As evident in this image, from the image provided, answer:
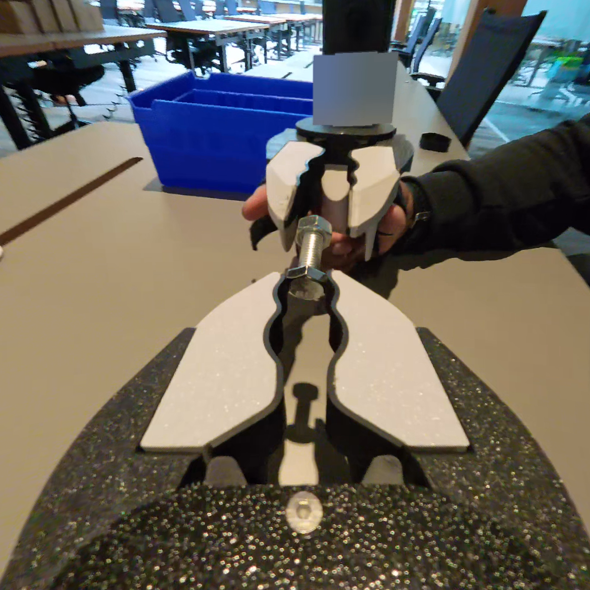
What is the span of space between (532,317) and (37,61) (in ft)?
8.462

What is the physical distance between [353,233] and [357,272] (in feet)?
0.546

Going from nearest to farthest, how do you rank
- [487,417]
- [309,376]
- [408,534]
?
[408,534], [487,417], [309,376]

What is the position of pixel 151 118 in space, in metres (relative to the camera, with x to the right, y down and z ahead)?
(-0.160, -0.199, 0.364)

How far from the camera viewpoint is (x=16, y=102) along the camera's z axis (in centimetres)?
254.1

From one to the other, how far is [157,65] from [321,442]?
21.847ft

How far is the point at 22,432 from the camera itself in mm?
183

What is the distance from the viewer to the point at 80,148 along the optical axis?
0.519 m

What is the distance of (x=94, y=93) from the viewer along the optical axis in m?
3.796

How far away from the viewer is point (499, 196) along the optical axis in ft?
1.073

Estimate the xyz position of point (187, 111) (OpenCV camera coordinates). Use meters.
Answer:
(-0.116, -0.201, 0.353)

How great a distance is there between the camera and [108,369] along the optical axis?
0.216 m

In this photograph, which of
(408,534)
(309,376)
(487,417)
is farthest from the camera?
(309,376)

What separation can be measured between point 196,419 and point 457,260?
339mm

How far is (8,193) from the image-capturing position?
1.289 feet

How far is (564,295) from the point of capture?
29.5 cm

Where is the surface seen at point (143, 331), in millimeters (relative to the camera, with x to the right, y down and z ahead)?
(-114, 28, 242)

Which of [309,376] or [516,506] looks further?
[309,376]

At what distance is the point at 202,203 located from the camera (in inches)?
15.78

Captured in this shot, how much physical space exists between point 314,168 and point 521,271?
10.61 inches

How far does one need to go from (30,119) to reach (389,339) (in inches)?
107.51

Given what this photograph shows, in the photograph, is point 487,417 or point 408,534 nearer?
point 408,534
